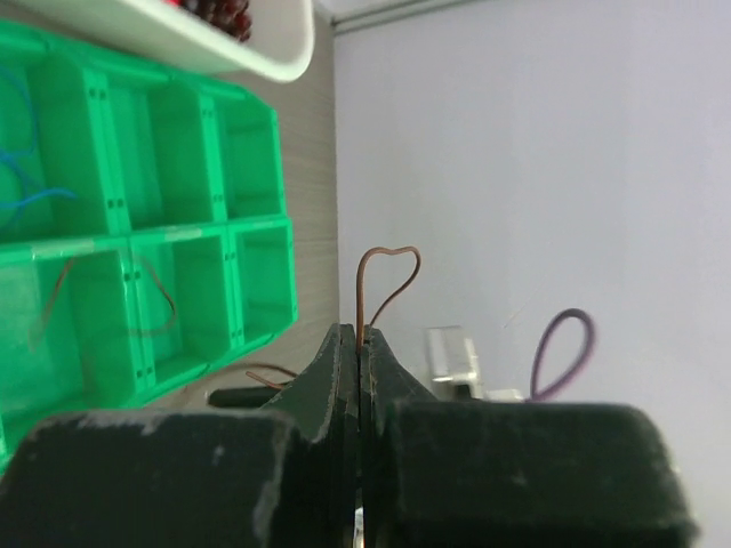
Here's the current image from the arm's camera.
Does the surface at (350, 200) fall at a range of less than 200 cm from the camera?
Yes
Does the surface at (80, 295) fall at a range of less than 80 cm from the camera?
Yes
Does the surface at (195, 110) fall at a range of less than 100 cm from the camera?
Yes
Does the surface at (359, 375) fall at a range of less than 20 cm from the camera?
Yes
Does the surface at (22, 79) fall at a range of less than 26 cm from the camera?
No
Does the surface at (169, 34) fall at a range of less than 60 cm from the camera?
Yes
